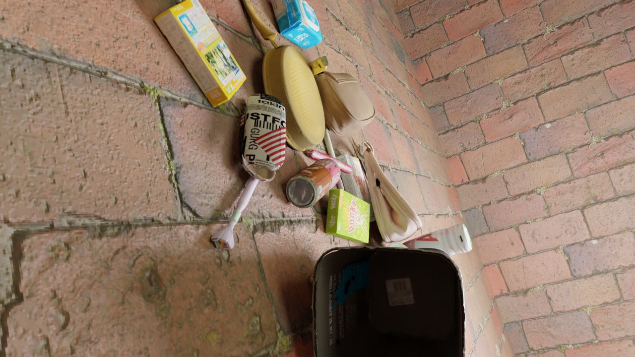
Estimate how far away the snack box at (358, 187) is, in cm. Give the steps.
Endpoints: (352, 156), (370, 221)
Physical size ≈ 15.5 cm
Apparent size = √((370 - 352)² + (221 - 156)²) = 67 px
Focal length ≈ 460 px
Distance = focal length × physical size / apparent size = 460 × 15.5 / 67 = 106.4 cm
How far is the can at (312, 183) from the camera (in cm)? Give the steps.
Endpoints: (286, 197), (338, 160)
Physical size ≈ 11.2 cm
Apparent size = √((338 - 286)² + (197 - 160)²) = 64 px
Distance = focal length × physical size / apparent size = 460 × 11.2 / 64 = 80.5 cm
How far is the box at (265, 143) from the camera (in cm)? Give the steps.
Endpoints: (264, 94), (264, 181)
Physical size ≈ 13.4 cm
Apparent size = 181 - 94 = 87 px
Distance = focal length × physical size / apparent size = 460 × 13.4 / 87 = 70.9 cm
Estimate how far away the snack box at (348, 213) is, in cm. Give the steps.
Endpoints: (348, 192), (348, 240)
Physical size ≈ 9.6 cm
Apparent size = 240 - 192 = 48 px
Distance = focal length × physical size / apparent size = 460 × 9.6 / 48 = 92.0 cm
